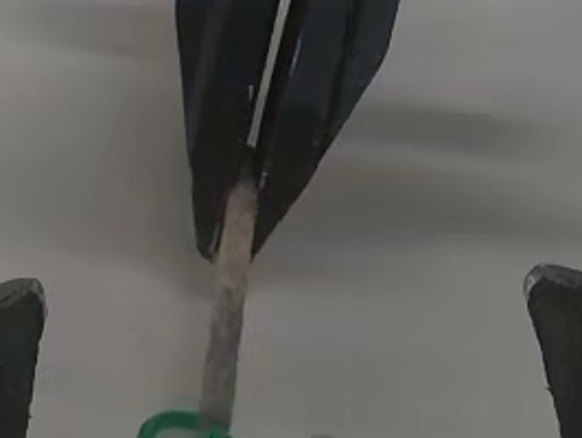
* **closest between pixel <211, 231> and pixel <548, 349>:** Pixel <548, 349>
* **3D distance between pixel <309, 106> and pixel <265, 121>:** 8 mm
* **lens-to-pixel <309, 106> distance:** 129 mm
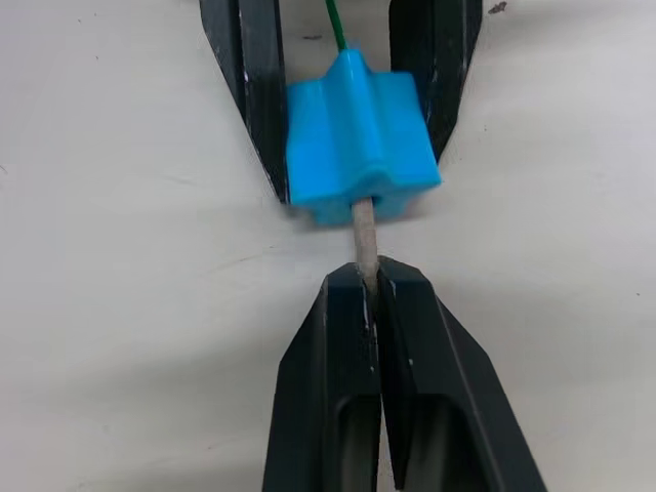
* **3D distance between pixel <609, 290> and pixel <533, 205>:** 29 mm
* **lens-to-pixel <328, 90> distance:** 94 mm
